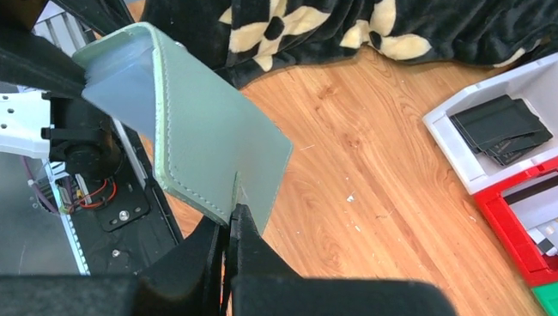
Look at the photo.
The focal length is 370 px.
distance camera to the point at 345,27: 550 millimetres.
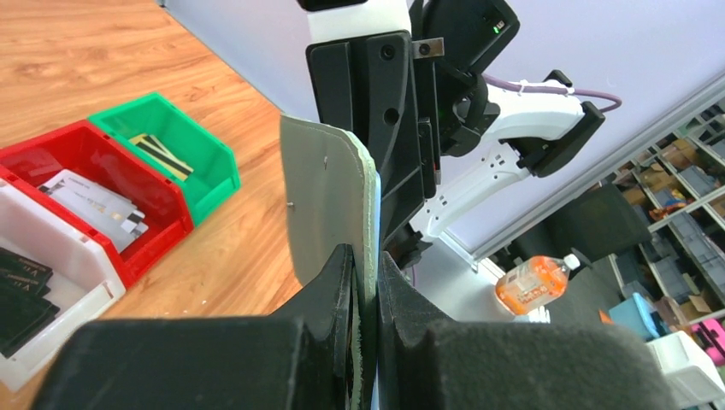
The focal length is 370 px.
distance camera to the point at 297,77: 886 millimetres.
